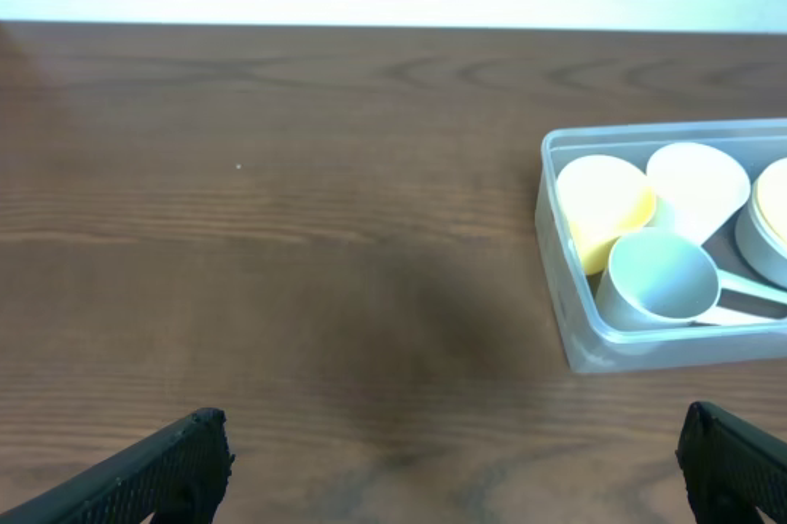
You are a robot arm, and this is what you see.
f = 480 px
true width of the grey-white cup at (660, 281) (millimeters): 84
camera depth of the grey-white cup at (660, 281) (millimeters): 365
